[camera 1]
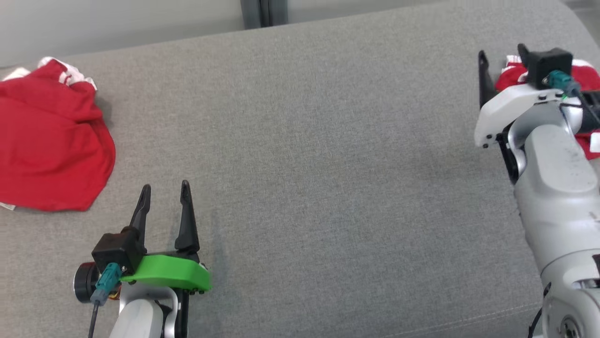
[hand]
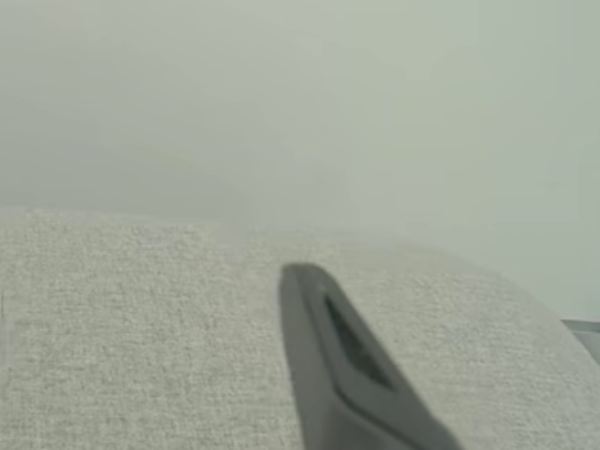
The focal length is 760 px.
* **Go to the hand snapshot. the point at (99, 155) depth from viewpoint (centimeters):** 64.9
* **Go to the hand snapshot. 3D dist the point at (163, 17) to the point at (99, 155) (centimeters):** 13.9
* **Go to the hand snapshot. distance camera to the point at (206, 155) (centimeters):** 68.6
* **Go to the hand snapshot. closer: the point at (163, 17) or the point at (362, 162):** point at (163, 17)
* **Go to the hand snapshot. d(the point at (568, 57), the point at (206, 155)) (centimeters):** 32.3
